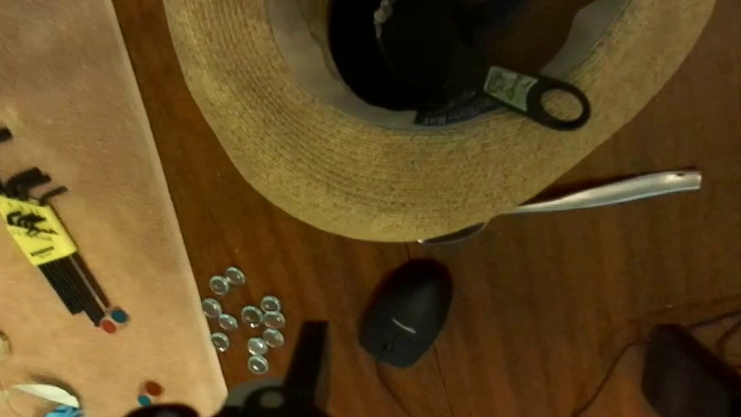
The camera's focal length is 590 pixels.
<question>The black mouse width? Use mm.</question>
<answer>65 millimetres</answer>
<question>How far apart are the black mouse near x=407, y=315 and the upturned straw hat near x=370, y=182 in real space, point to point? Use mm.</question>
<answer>169 millimetres</answer>
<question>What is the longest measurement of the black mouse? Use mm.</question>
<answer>105 millimetres</answer>
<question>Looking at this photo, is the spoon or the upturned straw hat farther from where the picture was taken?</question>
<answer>The spoon</answer>
